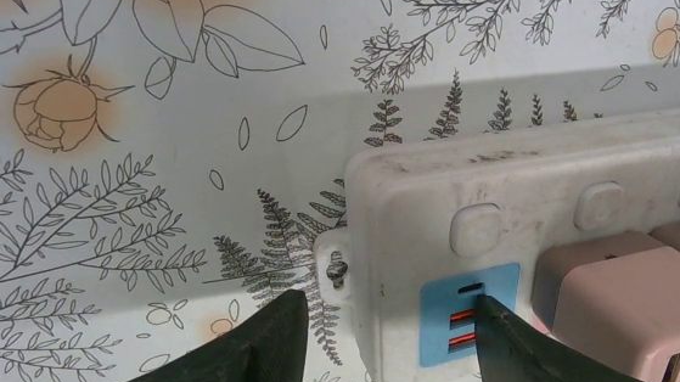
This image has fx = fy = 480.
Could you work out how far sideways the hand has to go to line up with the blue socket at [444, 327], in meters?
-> 0.017 meters right
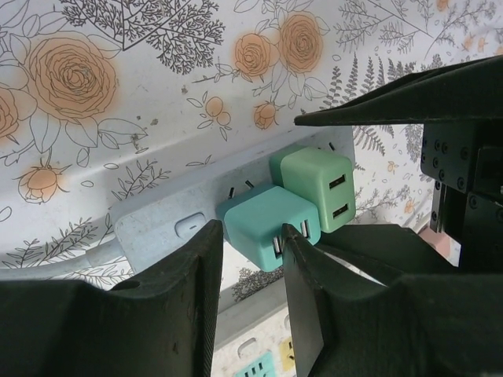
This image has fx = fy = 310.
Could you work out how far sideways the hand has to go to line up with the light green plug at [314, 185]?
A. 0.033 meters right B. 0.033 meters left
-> A. 0.033 meters right
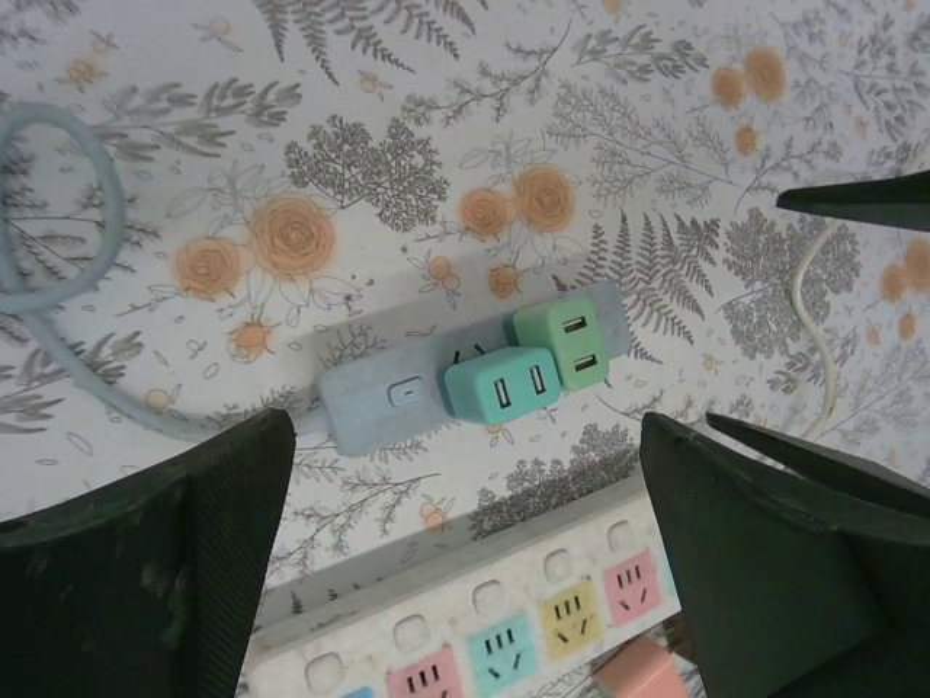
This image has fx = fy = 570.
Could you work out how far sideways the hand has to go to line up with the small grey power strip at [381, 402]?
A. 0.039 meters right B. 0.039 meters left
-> B. 0.039 meters left
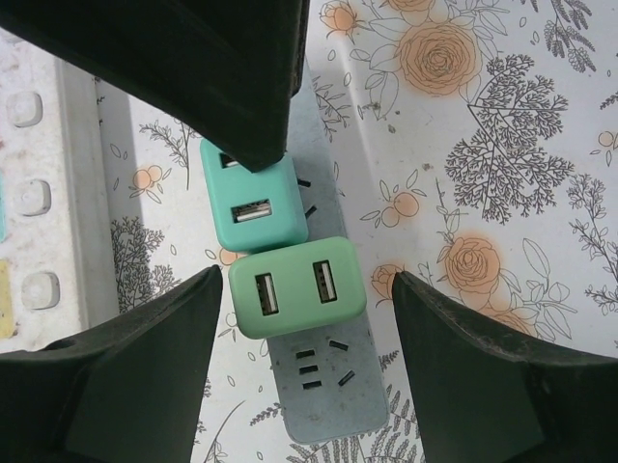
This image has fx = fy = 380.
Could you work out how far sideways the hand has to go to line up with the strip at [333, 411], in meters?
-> 0.011 meters right
